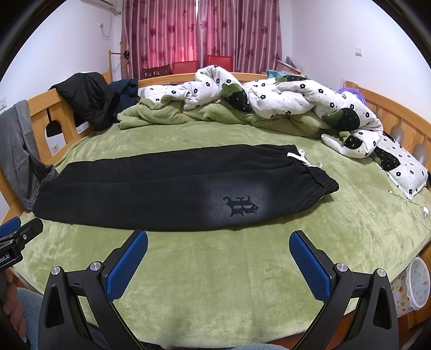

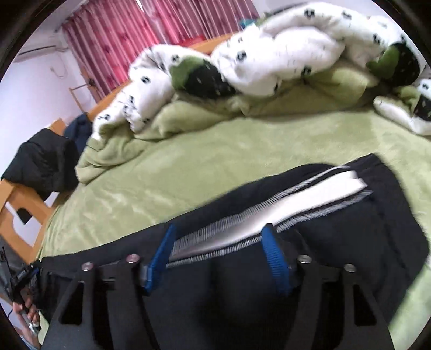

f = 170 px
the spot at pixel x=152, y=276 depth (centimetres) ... 7
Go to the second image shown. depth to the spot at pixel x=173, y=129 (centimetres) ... 44
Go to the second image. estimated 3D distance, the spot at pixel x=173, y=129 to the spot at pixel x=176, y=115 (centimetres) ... 4
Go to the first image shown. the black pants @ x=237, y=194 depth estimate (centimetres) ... 36
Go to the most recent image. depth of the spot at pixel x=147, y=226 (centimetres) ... 24
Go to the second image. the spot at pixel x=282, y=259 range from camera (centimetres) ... 8
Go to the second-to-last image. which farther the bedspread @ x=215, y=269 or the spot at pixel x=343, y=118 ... spot at pixel x=343, y=118
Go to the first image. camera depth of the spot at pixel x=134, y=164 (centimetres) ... 50
